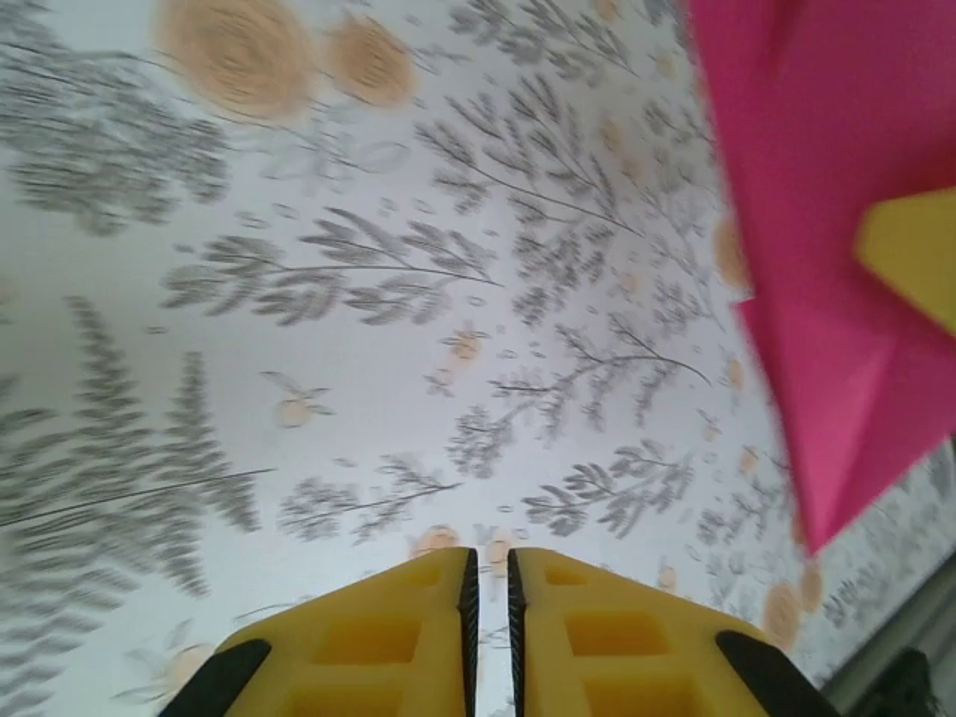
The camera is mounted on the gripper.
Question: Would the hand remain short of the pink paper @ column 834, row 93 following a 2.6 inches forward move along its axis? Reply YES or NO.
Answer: YES

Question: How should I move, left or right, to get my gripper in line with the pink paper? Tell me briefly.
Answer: Right, no doubt.

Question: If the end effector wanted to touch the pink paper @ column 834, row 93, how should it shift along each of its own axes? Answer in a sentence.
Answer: It's 3.5 inches right, 2.7 inches up and 3.7 inches forward.

